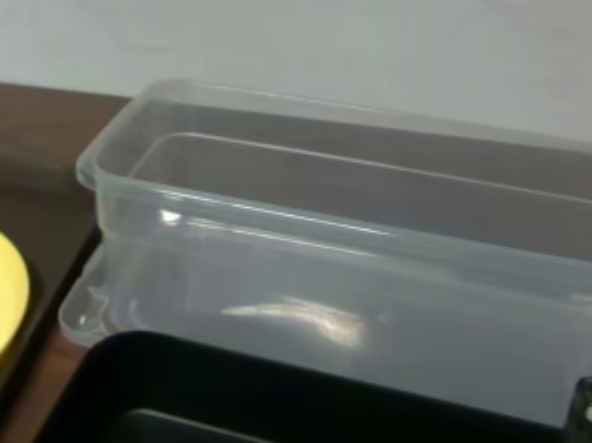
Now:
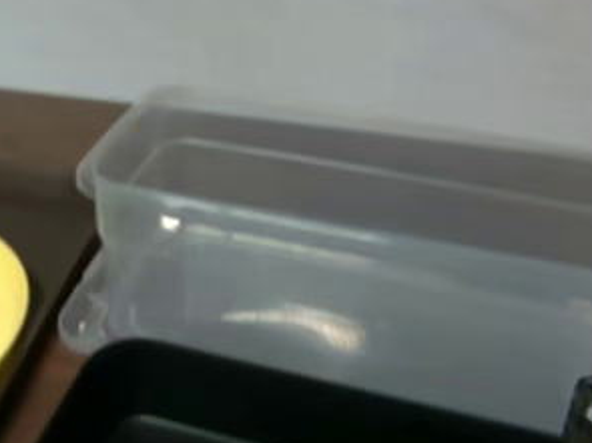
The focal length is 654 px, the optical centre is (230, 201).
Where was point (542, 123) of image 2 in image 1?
[544, 117]
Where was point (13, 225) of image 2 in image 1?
[12, 218]
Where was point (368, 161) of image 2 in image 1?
[369, 154]
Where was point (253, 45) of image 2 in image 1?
[254, 38]
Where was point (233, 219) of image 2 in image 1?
[234, 212]
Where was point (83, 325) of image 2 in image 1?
[83, 318]
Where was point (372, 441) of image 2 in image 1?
[373, 435]
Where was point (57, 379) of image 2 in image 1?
[57, 372]
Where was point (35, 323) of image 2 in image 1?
[35, 317]
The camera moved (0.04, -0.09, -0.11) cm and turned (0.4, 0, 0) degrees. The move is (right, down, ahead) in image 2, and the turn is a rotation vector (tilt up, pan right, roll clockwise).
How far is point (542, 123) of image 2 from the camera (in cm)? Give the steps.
In image 1: (544, 117)
Lens distortion: small
Without the rotation = (544, 117) rotated by (-0.4, 0, 0) degrees = (544, 122)
Disparity in x = 544 − 542 = 2 px, too small to triangulate
Estimated depth ≈ 57.8 cm
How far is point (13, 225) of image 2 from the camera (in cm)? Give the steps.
In image 1: (12, 218)
Lens distortion: small
Without the rotation = (12, 218) rotated by (-0.4, 0, 0) degrees = (12, 223)
Disparity in y = 223 − 225 = -2 px, too small to triangulate
Estimated depth ≈ 42.5 cm
